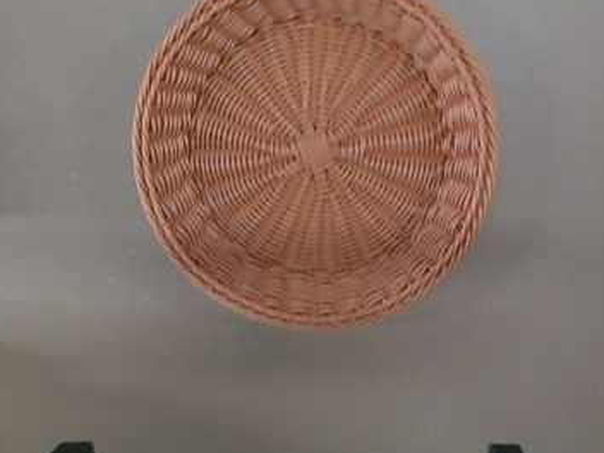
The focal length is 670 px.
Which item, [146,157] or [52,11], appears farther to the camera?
[52,11]

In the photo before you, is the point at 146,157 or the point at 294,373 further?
the point at 294,373

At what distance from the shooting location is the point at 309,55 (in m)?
0.562

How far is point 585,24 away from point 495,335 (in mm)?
283

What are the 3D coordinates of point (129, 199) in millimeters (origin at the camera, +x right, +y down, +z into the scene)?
(-154, -24, 609)

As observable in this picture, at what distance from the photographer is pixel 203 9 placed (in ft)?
1.707

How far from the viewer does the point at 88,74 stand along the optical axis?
0.593m

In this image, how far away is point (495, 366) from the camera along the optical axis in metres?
0.608

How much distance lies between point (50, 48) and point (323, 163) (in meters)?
0.256

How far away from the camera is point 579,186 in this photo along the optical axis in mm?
573

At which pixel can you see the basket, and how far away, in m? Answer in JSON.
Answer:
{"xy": [316, 144], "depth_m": 0.574}

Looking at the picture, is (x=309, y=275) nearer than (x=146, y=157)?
No

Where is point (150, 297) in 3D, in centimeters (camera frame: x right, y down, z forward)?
(-14.0, 6.6, 62.4)

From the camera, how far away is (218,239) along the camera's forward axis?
0.586 metres

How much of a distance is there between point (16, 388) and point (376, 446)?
0.350 m

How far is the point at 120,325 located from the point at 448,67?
375 millimetres

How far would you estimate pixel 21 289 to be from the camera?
633 mm

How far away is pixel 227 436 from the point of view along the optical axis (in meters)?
0.643
